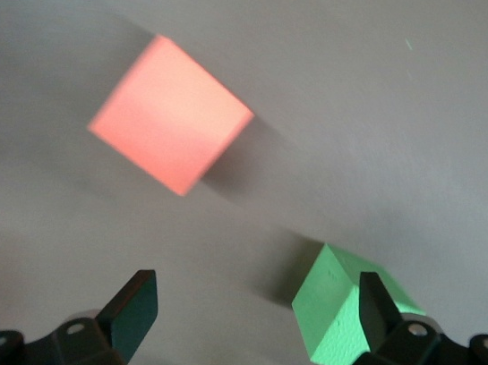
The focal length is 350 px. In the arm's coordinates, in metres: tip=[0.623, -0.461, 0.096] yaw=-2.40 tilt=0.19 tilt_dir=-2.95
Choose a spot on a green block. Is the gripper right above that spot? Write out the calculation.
Green block: pixel (325, 303)
Going straight down, the gripper lands at: (243, 219)
Error right in the image: about 0.050 m
Error up in the image: about -0.049 m
Image right, in the arm's axes = (cos(yaw), sin(yaw)) = (cos(-2.40), sin(-2.40)) = (-0.737, -0.675)
Image up, in the arm's axes = (-sin(yaw), cos(yaw)) = (0.675, -0.737)
Move = error right * image right + error up * image up = 0.050 * (-0.737, -0.675) + (-0.049) * (0.675, -0.737) = (-0.070, 0.002) m
Goal = tip + move = (0.623, -0.461) + (-0.070, 0.002) = (0.553, -0.459) m
Length of the move = sqrt((-0.070)^2 + 0.002^2) = 0.070 m
Lined up (within 0.02 m)? 0.070 >= 0.02, so no
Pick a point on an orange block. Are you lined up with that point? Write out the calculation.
Orange block: pixel (167, 116)
Going straight down, the gripper lands at: (243, 219)
Error right in the image: about -0.040 m
Error up in the image: about 0.082 m
Image right, in the arm's axes = (cos(yaw), sin(yaw)) = (cos(-2.40), sin(-2.40)) = (-0.737, -0.675)
Image up, in the arm's axes = (-sin(yaw), cos(yaw)) = (0.675, -0.737)
Move = error right * image right + error up * image up = -0.040 * (-0.737, -0.675) + 0.082 * (0.675, -0.737) = (0.085, -0.033) m
Goal = tip + move = (0.623, -0.461) + (0.085, -0.033) = (0.708, -0.494) m
Length of the move = sqrt(0.085^2 + (-0.033)^2) = 0.091 m
Lined up (within 0.02 m)? 0.091 >= 0.02, so no
